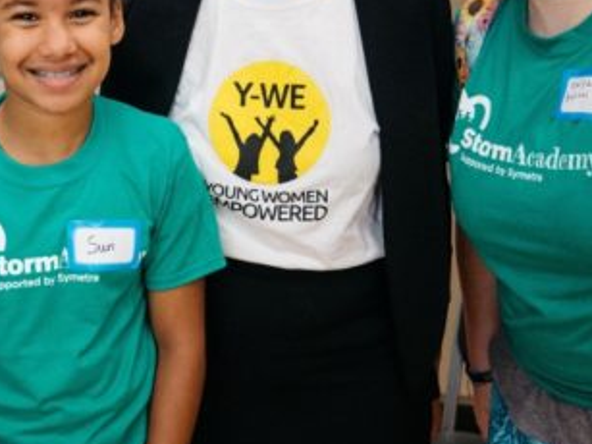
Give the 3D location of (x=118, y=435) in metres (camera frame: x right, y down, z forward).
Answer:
(-0.26, 0.31, 1.57)

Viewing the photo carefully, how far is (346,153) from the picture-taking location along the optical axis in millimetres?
1685

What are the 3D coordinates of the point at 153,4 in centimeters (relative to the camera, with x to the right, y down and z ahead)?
(-23, -35, 172)

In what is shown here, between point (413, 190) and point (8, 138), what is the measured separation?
63 cm

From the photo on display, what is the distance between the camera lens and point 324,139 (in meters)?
1.68

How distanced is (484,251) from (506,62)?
0.28m

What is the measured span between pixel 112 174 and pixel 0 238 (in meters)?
0.18

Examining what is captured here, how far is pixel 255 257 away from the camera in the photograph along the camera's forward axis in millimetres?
1710

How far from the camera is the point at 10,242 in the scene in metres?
1.48

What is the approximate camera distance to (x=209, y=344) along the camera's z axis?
5.80ft

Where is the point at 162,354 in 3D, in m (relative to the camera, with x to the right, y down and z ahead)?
(-0.20, 0.20, 1.64)

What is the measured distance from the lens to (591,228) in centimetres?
149

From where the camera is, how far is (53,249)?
1492mm

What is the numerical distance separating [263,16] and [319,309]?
47 centimetres

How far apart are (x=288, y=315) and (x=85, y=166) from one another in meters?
0.41

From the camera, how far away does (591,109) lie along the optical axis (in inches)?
58.3

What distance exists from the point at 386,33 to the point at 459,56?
0.44ft

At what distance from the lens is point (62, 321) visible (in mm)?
1514
